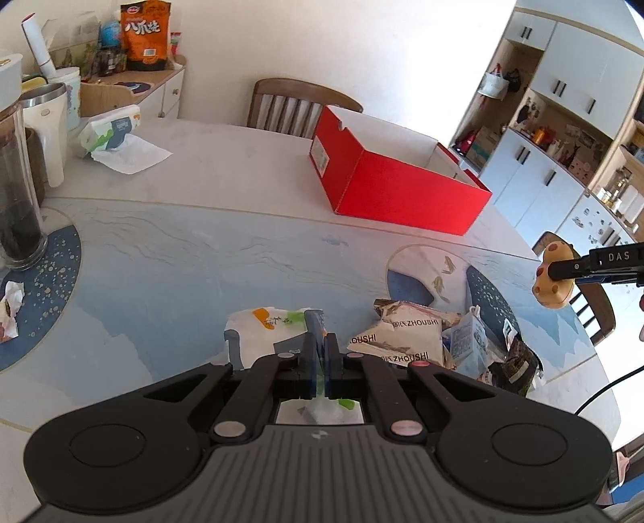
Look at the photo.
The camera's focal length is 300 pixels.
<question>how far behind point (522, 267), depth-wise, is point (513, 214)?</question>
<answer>63.0 inches, approximately.</answer>
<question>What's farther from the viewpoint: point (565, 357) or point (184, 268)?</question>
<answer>It would be point (565, 357).</answer>
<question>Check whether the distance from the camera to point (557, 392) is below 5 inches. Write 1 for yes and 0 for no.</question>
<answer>0</answer>
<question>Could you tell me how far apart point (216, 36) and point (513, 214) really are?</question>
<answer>About 97.1 inches, straight-line.</answer>
